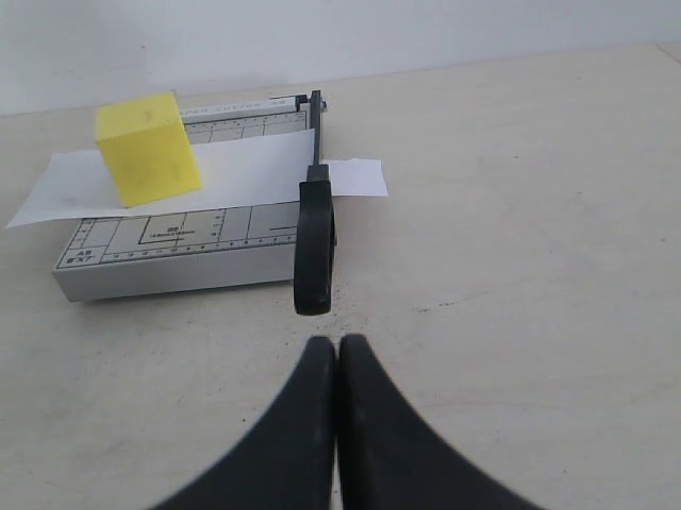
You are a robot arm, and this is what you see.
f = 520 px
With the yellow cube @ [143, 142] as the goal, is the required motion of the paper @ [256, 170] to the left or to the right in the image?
left
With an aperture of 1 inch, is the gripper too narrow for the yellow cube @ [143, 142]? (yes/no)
Yes.
